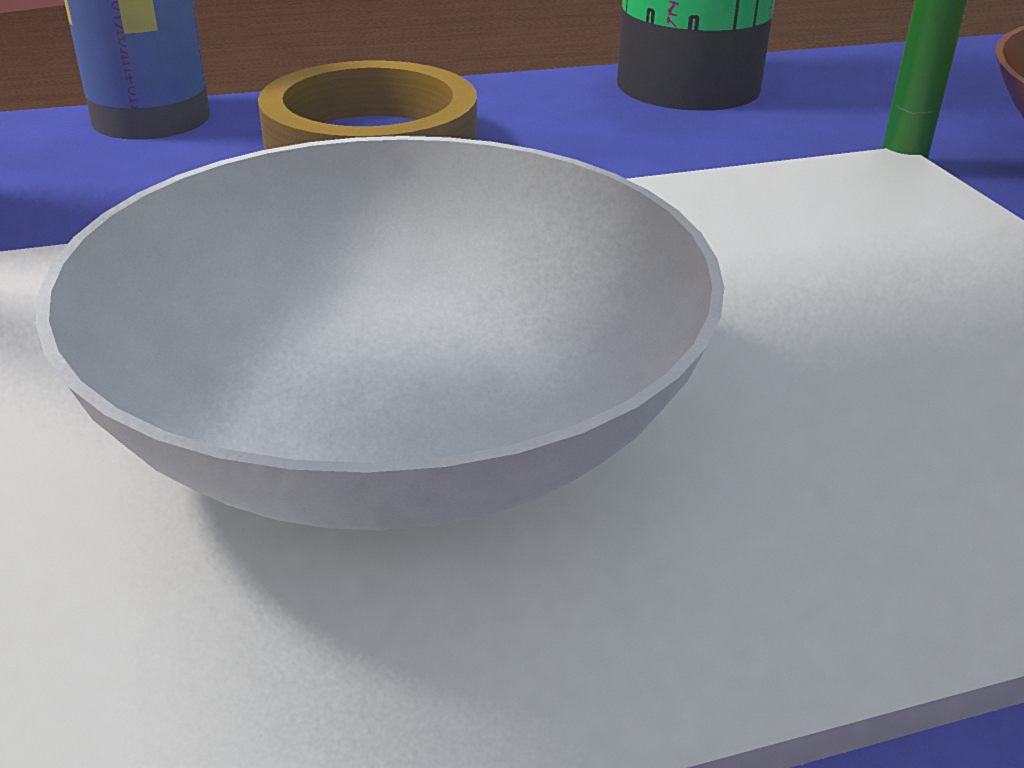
Relative to the camera, the bowl at pixel (381, 326) sits at a depth of 33cm.
The distance between the lens and pixel (305, 271) is 34cm.
The z-distance from the camera to pixel (240, 281) is 33cm.
From where the picture was taken, pixel (130, 710) is about 22cm away.
